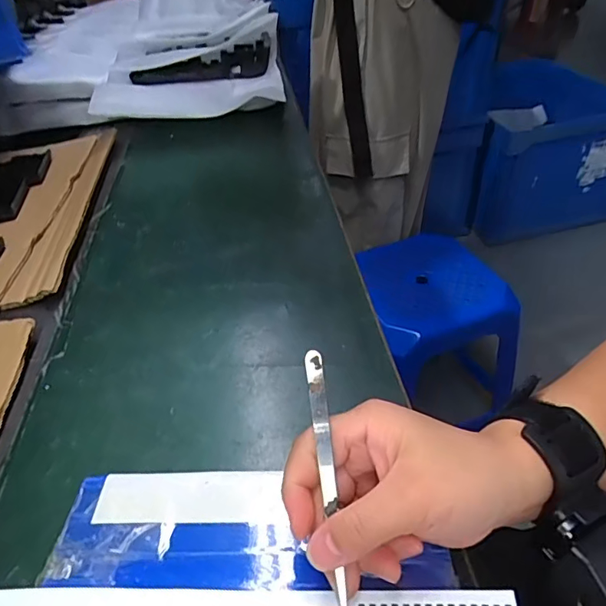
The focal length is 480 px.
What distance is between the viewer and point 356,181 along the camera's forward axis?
90.1cm

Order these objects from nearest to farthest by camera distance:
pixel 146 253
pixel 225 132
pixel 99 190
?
pixel 146 253 → pixel 99 190 → pixel 225 132

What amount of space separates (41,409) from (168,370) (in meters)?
0.090

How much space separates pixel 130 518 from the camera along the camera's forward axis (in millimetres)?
267

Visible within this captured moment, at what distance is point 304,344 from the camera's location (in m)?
0.368

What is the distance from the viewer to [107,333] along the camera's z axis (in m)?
0.393

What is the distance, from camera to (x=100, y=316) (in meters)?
0.409

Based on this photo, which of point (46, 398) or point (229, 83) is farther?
point (229, 83)

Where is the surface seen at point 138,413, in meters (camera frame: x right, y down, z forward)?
(-0.113, 0.076, 0.330)

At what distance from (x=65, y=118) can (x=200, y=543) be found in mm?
699

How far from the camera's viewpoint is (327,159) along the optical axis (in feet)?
2.982

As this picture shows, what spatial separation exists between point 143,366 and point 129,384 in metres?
0.019

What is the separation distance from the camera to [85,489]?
0.284 m

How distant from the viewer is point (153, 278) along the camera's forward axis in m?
0.450

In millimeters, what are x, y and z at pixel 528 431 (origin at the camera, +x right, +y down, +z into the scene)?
(110, 63, 233)

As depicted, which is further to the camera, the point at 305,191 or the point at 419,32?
the point at 419,32

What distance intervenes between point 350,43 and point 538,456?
688 mm

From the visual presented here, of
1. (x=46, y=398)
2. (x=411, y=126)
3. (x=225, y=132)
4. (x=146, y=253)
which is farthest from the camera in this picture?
(x=411, y=126)

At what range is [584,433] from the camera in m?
0.234

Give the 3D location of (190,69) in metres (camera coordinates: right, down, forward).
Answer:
(-0.176, -0.366, 0.751)

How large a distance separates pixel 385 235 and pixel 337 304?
604 mm

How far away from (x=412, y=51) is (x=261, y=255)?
1.666 ft

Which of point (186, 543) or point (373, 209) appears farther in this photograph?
point (373, 209)
